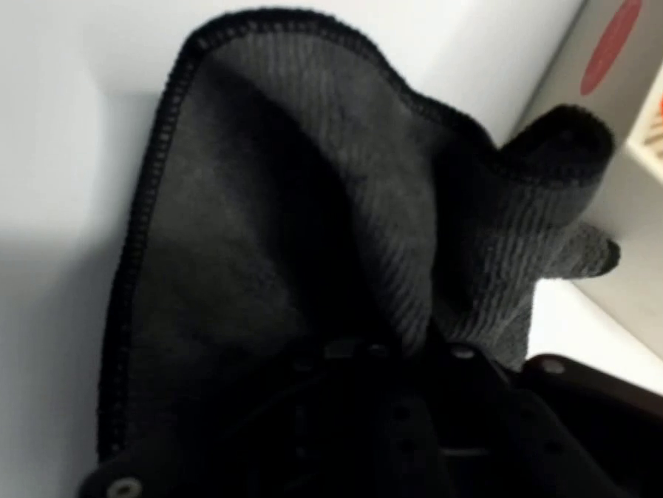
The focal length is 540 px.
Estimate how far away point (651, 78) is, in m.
0.167
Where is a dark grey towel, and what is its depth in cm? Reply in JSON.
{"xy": [341, 217], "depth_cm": 13.6}
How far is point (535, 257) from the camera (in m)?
0.128
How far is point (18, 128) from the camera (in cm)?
15.2
